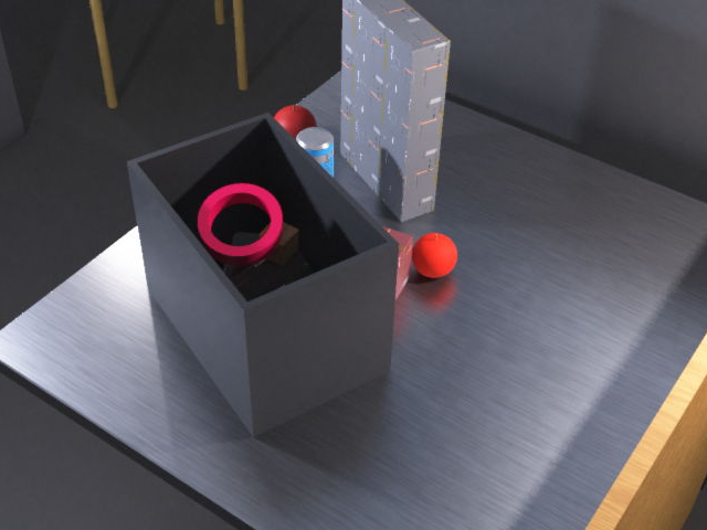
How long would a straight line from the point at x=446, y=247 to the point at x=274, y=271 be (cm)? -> 26cm.
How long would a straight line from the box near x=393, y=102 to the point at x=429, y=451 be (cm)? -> 49cm.
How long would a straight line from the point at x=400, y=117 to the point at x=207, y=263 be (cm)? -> 41cm.
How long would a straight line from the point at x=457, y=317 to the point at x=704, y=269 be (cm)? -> 37cm.
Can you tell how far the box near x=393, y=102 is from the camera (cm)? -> 143cm.
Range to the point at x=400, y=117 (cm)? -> 143cm.
